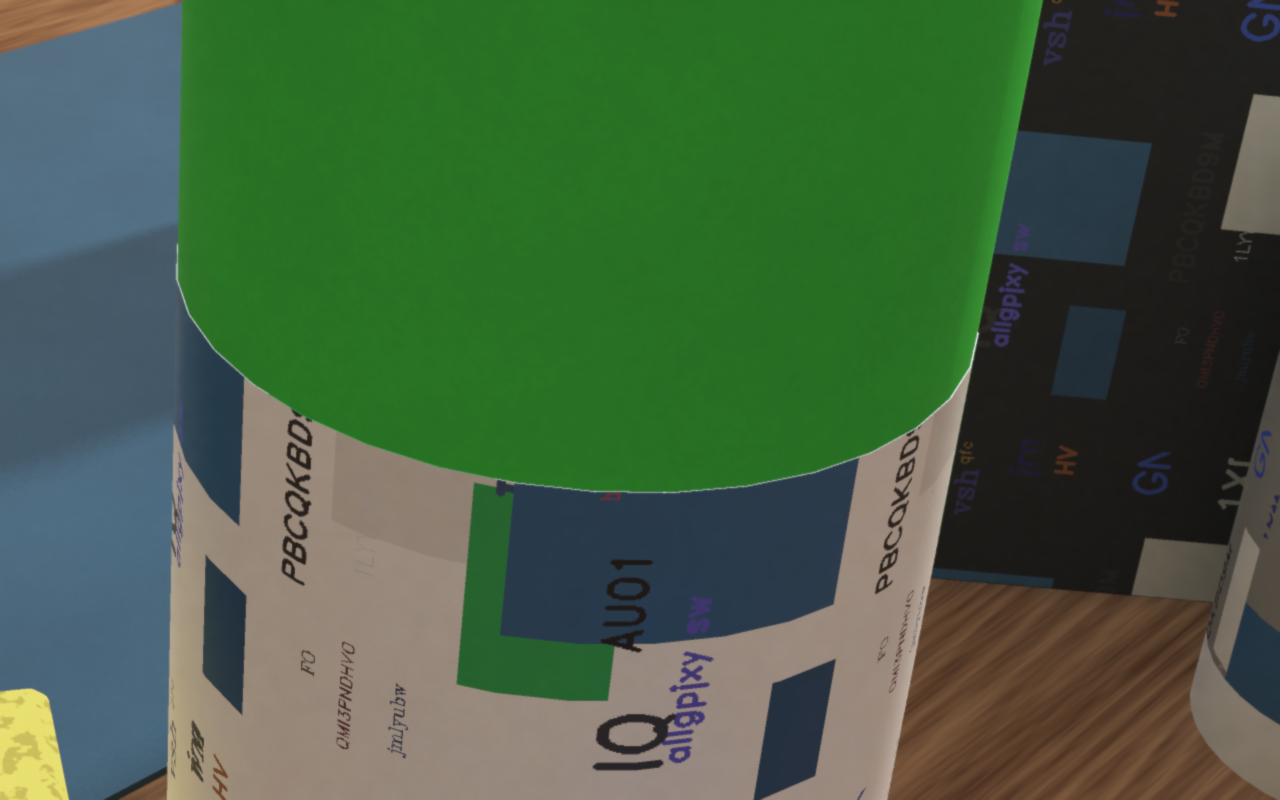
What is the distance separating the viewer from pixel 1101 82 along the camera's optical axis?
0.469m

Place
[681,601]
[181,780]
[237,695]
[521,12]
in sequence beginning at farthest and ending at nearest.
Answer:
[181,780] → [237,695] → [681,601] → [521,12]

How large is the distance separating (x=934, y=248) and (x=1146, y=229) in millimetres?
233

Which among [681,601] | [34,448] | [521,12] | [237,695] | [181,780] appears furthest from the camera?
[34,448]

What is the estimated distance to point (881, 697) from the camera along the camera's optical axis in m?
0.295

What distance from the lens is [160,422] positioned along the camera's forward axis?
0.544 meters

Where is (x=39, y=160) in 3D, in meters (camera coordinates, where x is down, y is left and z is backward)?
(-0.057, 0.144, -0.637)

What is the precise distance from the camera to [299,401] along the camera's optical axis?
0.262m

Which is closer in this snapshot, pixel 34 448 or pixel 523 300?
pixel 523 300

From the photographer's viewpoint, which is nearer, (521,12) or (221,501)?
(521,12)

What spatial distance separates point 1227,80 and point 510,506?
0.250 metres

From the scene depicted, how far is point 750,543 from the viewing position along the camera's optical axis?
26.4 cm

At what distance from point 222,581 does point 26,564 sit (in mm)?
225

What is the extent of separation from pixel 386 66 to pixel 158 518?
28.9 cm

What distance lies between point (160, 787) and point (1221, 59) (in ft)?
0.728

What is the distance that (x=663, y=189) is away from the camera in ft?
0.788

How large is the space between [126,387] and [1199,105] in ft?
0.745

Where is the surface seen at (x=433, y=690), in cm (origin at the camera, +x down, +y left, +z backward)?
(2.9, 2.1, -27.1)

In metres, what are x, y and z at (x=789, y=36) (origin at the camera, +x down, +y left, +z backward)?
(-0.032, -0.013, -0.235)

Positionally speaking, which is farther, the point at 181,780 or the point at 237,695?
the point at 181,780

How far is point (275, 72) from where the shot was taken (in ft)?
0.814

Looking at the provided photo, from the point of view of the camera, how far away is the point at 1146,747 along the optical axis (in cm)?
48.8

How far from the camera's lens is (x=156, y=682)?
47.1 cm
